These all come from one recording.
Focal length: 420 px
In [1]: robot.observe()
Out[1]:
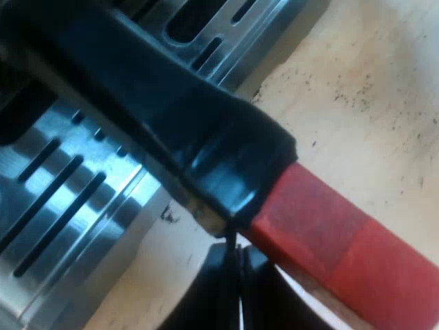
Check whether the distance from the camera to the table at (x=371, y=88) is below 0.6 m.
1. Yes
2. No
1. Yes

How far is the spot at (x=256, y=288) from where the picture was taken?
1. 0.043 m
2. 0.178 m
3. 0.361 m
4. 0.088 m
4. 0.088 m

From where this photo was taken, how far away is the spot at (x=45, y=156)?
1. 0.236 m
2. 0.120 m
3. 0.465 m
1. 0.236 m

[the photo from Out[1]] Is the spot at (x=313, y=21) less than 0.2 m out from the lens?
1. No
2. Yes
1. No

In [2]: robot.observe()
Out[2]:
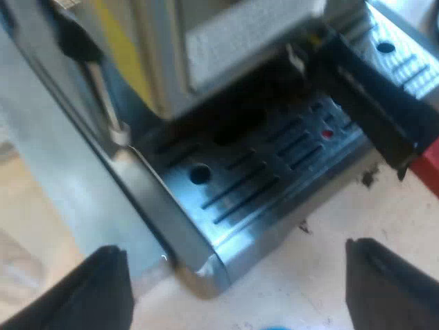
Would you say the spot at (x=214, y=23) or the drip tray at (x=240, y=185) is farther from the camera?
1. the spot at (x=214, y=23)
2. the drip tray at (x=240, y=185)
2. the drip tray at (x=240, y=185)

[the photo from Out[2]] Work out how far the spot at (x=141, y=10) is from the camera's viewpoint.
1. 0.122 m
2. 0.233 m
1. 0.122 m

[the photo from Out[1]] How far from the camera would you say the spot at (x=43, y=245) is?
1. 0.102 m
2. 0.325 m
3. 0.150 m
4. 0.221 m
4. 0.221 m

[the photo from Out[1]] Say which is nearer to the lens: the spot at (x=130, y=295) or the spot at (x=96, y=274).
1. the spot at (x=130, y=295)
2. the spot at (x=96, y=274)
2. the spot at (x=96, y=274)

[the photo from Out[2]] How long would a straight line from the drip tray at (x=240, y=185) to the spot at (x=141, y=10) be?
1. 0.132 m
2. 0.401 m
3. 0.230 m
3. 0.230 m

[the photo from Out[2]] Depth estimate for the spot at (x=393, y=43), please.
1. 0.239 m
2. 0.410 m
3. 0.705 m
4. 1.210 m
2. 0.410 m

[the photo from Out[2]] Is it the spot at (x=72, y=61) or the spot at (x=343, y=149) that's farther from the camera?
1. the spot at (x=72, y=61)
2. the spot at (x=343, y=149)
2. the spot at (x=343, y=149)

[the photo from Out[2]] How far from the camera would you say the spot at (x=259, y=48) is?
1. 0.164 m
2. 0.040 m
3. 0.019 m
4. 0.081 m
1. 0.164 m

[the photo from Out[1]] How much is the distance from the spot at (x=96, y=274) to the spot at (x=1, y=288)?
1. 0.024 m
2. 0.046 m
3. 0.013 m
2. 0.046 m

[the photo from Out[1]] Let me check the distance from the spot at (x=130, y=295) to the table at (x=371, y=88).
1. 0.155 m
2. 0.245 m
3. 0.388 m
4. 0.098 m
2. 0.245 m

